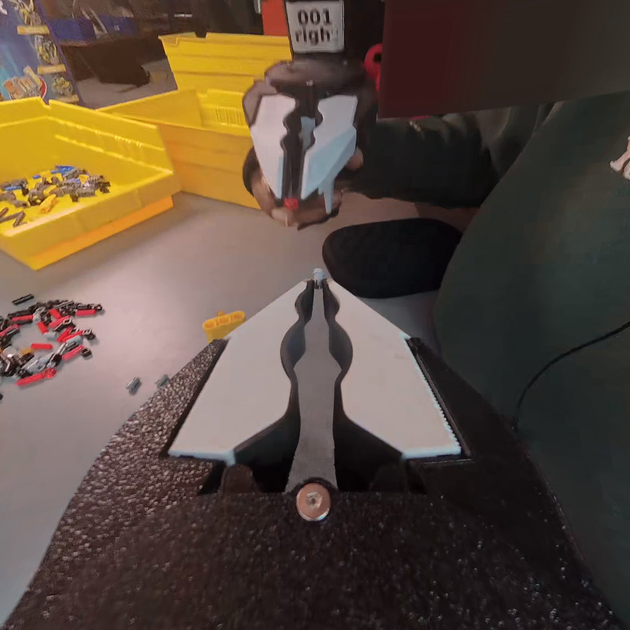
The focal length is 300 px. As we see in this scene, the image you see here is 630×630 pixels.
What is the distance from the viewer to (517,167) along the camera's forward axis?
0.209 meters

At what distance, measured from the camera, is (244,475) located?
59mm

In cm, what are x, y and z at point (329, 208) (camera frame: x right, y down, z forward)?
(1.1, -7.5, 21.0)

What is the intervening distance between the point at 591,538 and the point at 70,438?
30.6 centimetres

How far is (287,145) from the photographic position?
17.6cm

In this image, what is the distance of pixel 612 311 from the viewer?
0.141m

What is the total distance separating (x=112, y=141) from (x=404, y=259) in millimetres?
453

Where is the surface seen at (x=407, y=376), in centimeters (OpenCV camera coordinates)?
(2.6, 1.7, 8.2)

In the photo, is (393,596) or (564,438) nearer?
(393,596)

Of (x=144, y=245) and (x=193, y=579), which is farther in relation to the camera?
(x=144, y=245)

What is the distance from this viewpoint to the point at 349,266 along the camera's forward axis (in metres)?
0.322

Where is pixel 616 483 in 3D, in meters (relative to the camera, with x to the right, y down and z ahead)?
(0.134, 0.075, 0.128)

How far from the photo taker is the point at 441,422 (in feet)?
0.230

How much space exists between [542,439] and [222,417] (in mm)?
177

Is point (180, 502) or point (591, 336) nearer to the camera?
point (180, 502)

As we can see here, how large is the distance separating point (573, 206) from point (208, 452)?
8.55 inches

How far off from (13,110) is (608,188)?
72.2 centimetres

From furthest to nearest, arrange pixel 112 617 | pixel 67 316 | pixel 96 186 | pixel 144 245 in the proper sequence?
pixel 96 186 > pixel 144 245 > pixel 67 316 > pixel 112 617

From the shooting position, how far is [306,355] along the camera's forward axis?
260 mm

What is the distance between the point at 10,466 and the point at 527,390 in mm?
327

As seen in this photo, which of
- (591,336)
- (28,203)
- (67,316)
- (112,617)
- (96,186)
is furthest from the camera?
(96,186)

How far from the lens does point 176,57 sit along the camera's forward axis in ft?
1.937

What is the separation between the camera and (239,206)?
1.483 ft
